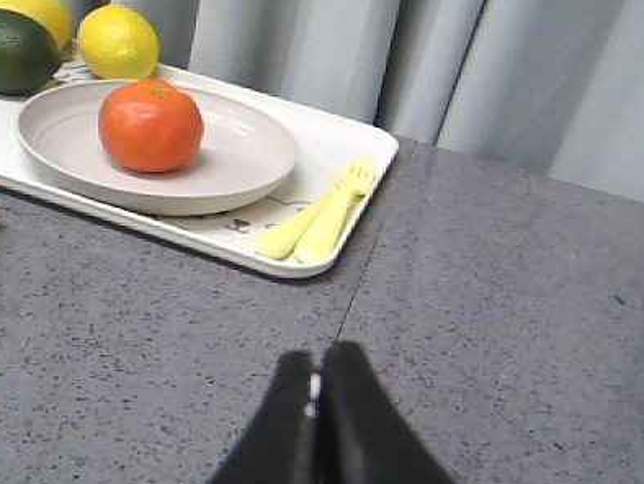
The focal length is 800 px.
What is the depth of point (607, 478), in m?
0.375
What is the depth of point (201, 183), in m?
0.577
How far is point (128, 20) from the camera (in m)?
0.699
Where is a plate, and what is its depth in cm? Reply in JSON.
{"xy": [245, 157], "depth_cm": 63.7}
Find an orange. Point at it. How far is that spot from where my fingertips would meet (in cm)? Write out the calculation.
Where the fingertips would meet: at (330, 406), depth ≈ 11.7 cm
Orange: at (151, 125), depth ≈ 54.4 cm
Ahead = object depth - fingertip depth = 54.4 - 11.7 = 42.7 cm
Right of the fingertips ≈ -11.9 cm
Down from the fingertips ≈ -7.5 cm
Straight-line distance = sqrt(ahead^2 + right^2 + down^2) = sqrt(42.7^2 + (-11.9)^2 + (-7.5)^2) = 45.0 cm
